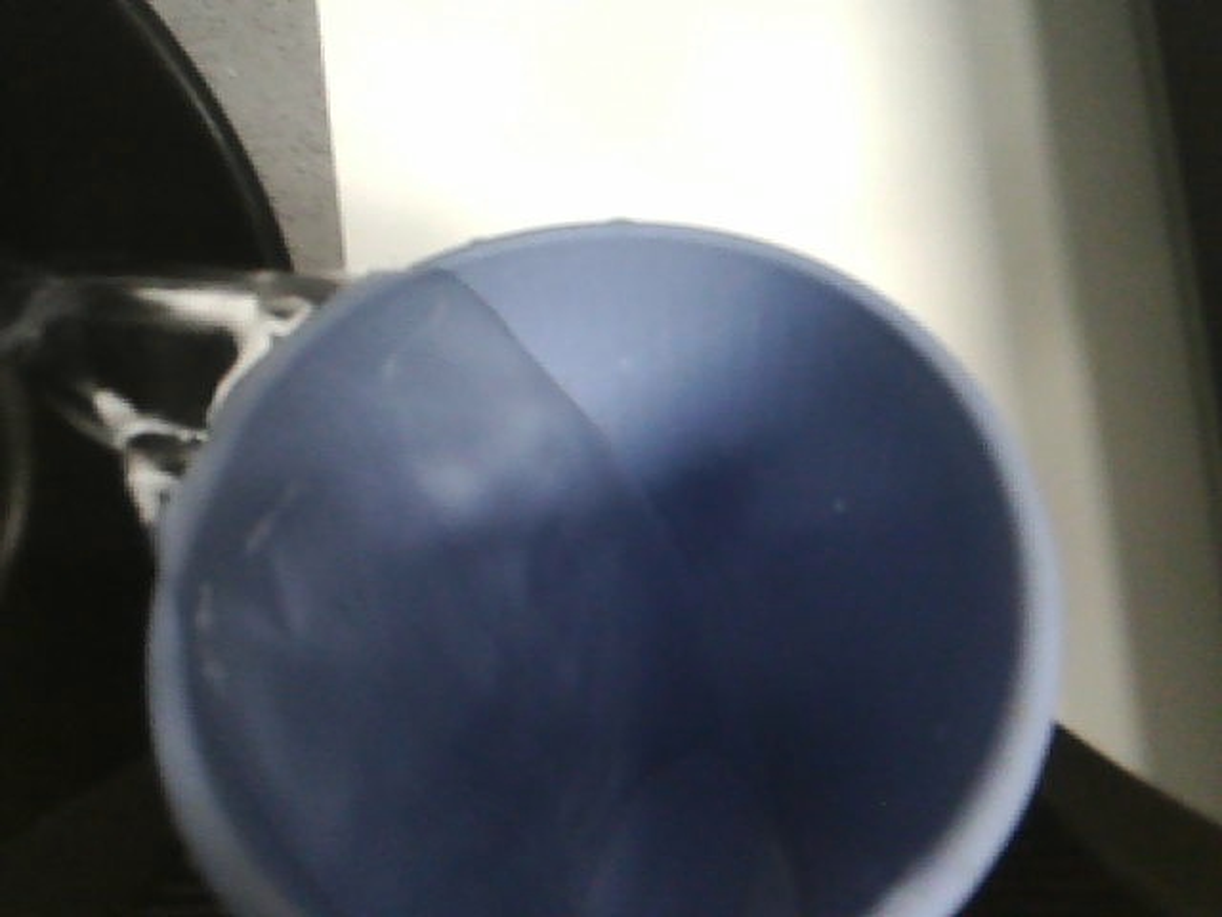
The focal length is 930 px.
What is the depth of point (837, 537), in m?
0.11
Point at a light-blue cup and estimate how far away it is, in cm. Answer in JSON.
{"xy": [611, 574], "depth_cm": 13.4}
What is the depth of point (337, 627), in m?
0.10
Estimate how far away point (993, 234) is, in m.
0.29
